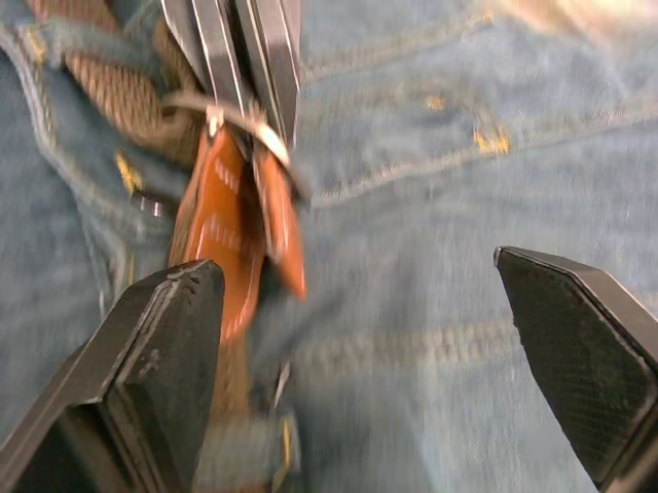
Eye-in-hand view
Input: I'm trying to tell which is farther from the camera, the spot at (x=403, y=75) or the spot at (x=322, y=465).
Output: spot at (x=403, y=75)
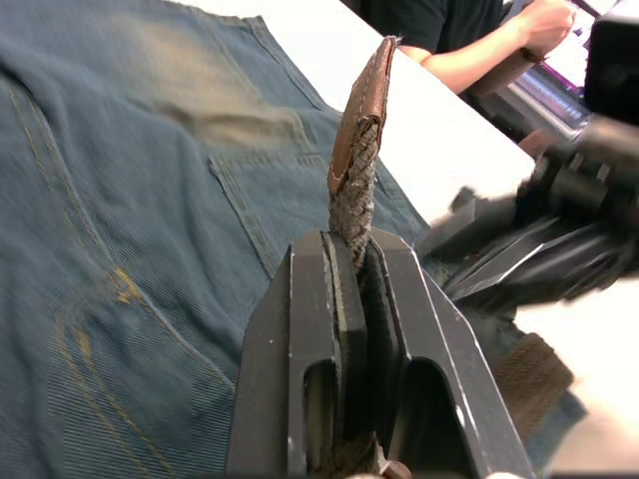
Input: I'm trying to tell which is farther from the camera, the spot at (x=75, y=84) or the spot at (x=426, y=248).
Output: spot at (x=75, y=84)
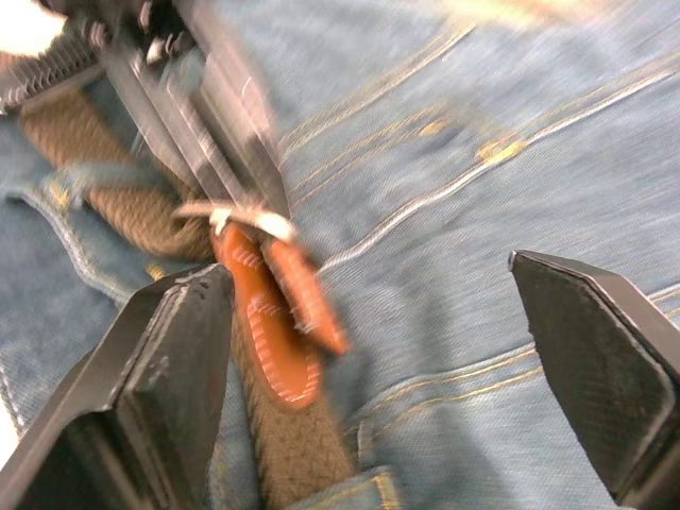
Input: I'm trying to tell which is farther from the camera, the spot at (x=360, y=19) or the spot at (x=563, y=104).
Output: spot at (x=360, y=19)
